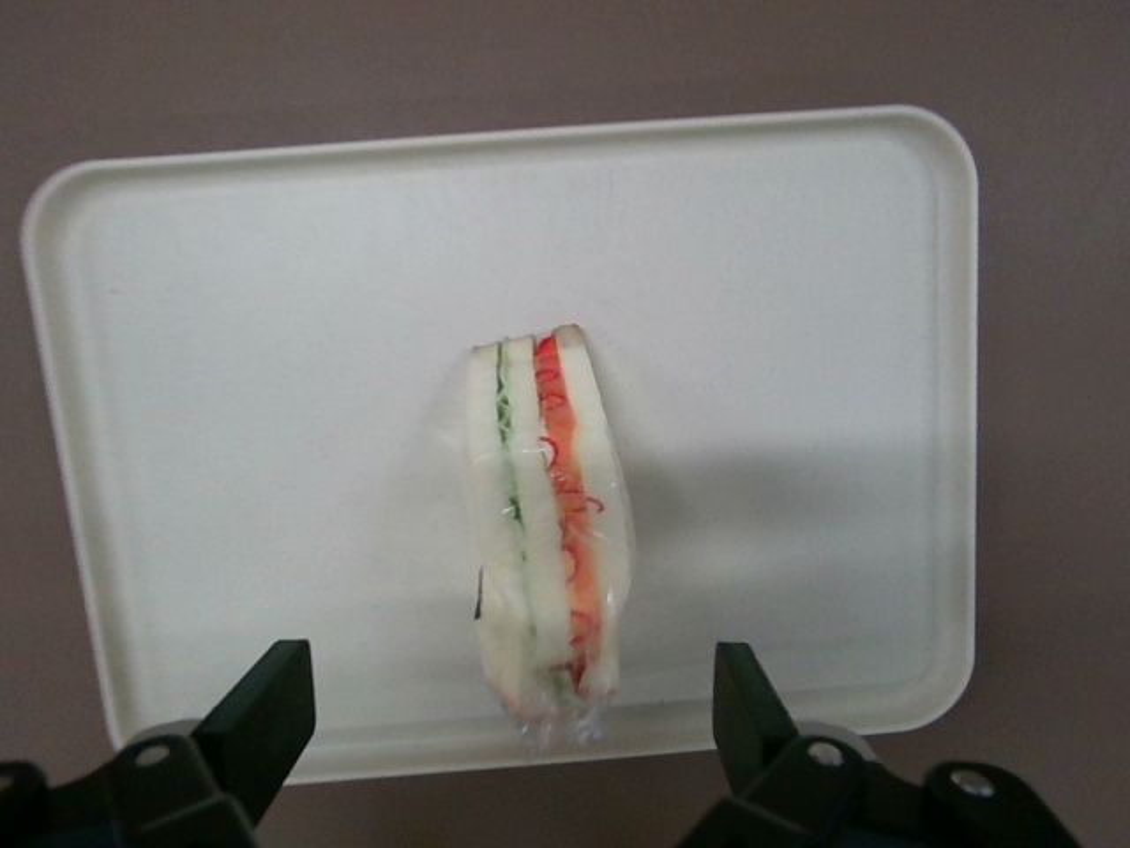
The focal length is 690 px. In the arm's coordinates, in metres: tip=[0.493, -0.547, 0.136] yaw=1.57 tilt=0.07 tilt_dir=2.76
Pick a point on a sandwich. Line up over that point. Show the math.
Sandwich: at (537, 530)
Where the gripper would land: (525, 587)
Offset right in the image: about 0.004 m
Offset up in the image: about 0.015 m
Image right, in the arm's axes = (cos(yaw), sin(yaw)) = (cos(1.57), sin(1.57)) = (0.001, 1.000)
Image up, in the arm's axes = (-sin(yaw), cos(yaw)) = (-1.000, 0.001)
Move = offset right * image right + offset up * image up = 0.004 * (0.001, 1.000) + 0.015 * (-1.000, 0.001) = (-0.015, 0.004) m
Target = tip + move = (0.493, -0.547) + (-0.015, 0.004) = (0.478, -0.543) m
Length of the move = sqrt((-0.015)^2 + 0.004^2) = 0.016 m
Lined up to begin with (within 0.02 m)? 0.016 < 0.02, so yes
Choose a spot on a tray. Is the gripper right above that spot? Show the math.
Tray: at (212, 352)
Where the gripper would land: (525, 587)
Offset right in the image: about -0.130 m
Offset up in the image: about 0.074 m
Image right, in the arm's axes = (cos(yaw), sin(yaw)) = (cos(1.57), sin(1.57)) = (0.001, 1.000)
Image up, in the arm's axes = (-sin(yaw), cos(yaw)) = (-1.000, 0.001)
Move = offset right * image right + offset up * image up = -0.130 * (0.001, 1.000) + 0.074 * (-1.000, 0.001) = (-0.074, -0.130) m
Target = tip + move = (0.493, -0.547) + (-0.074, -0.130) = (0.419, -0.677) m
Length of the move = sqrt((-0.074)^2 + (-0.130)^2) = 0.150 m
Lined up (within 0.02 m)? 0.150 >= 0.02, so no
